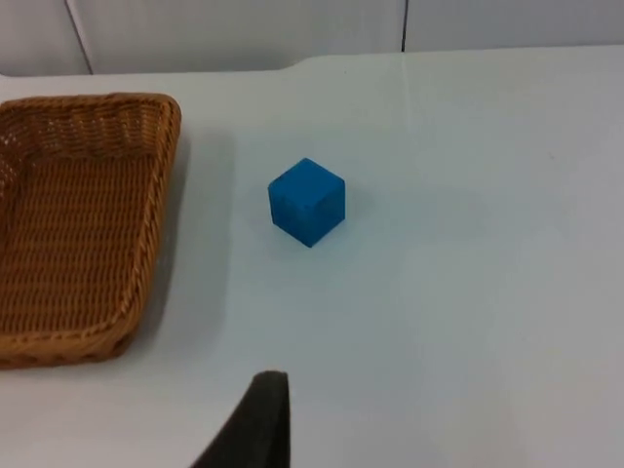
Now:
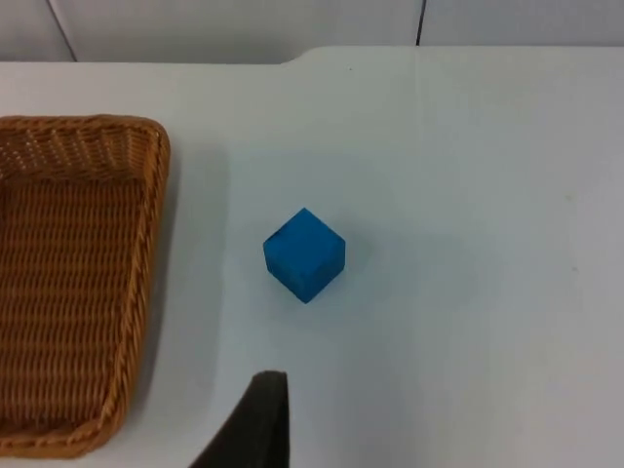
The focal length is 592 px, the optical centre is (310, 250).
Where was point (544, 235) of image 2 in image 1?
[529, 185]
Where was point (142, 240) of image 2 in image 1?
[156, 180]
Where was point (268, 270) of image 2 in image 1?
[273, 221]
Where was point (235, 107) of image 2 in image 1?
[239, 102]
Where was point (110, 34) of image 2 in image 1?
[127, 53]
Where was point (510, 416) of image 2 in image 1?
[512, 328]
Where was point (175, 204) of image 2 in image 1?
[185, 175]
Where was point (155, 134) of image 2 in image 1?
[168, 104]
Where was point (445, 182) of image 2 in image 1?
[434, 149]
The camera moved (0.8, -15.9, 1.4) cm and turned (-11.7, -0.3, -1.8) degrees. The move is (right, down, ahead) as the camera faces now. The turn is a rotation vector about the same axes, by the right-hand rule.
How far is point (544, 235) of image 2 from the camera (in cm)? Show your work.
Match in image 1: (529, 185)
Lens distortion: small
Corrected for the turn = (529, 185) rotated by (11.7, 0.3, 1.8) degrees = (546, 65)
Shift in y = 65 - 235 = -170 px
Pixels from centre = 65 - 250 = -185 px
Depth = (focal length * move down - pixels from centre * move ahead) / shift = (592 * (-15.9) - (-185) * 1.4) / (-170) = (-9412.8 - (-259)) / (-170) = -9153.8 / (-170) = 53.8 cm
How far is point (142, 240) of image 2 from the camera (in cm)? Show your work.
Match in image 1: (156, 180)
Lens distortion: small
Corrected for the turn = (156, 180) rotated by (11.7, 0.3, 1.8) degrees = (156, 48)
Shift in y = 48 - 240 = -192 px
Pixels from centre = 48 - 250 = -202 px
Depth = (focal length * move down - pixels from centre * move ahead) / shift = (592 * (-15.9) - (-202) * 1.4) / (-192) = (-9412.8 - (-282.8)) / (-192) = -9130 / (-192) = 47.6 cm
